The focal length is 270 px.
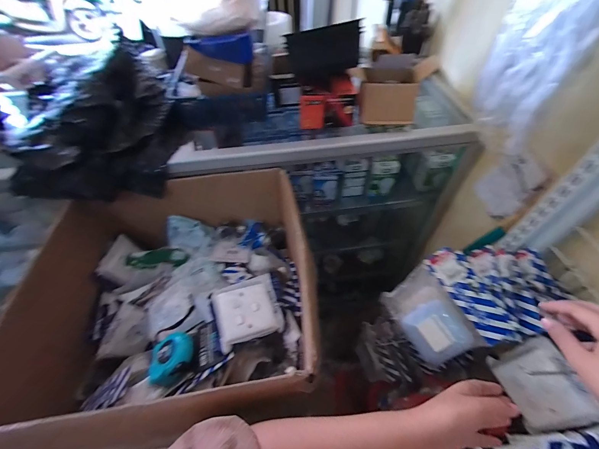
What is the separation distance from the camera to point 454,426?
0.891 feet

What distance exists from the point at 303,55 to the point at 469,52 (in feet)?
1.725

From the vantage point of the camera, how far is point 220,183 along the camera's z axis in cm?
66.4

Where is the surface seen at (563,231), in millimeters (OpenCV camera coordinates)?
(452, 12, 469)

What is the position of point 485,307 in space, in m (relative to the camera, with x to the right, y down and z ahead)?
(0.285, 0.127, 0.419)

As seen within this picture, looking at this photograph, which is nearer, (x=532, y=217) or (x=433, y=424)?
(x=433, y=424)

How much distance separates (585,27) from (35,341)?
1.114 metres

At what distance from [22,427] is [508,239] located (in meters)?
0.808

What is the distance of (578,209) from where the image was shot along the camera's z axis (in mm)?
435

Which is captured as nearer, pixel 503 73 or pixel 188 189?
pixel 503 73

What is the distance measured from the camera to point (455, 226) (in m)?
0.895

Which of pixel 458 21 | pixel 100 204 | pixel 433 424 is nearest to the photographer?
pixel 433 424

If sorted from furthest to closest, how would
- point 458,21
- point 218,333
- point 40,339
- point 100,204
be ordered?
point 458,21
point 40,339
point 100,204
point 218,333

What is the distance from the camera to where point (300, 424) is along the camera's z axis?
30.5cm

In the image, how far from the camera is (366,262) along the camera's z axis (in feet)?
4.086

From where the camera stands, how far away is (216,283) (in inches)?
23.12

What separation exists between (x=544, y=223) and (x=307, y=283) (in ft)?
1.404

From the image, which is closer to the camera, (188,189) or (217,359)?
(217,359)

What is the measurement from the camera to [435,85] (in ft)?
2.526

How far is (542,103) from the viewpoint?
0.380 m

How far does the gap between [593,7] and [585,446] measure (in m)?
0.496

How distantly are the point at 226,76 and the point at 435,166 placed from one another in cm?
58.2

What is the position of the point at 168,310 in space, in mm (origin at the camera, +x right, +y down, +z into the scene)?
(-258, 171, 541)
